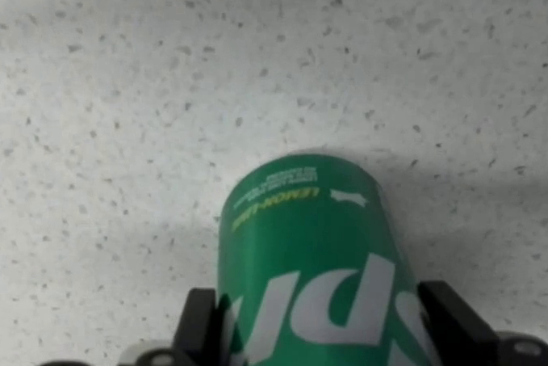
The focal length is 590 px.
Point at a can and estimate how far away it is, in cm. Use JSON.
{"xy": [328, 348], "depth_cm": 12.5}
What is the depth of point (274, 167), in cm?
18.3
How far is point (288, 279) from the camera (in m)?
0.143
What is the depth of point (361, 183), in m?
0.176
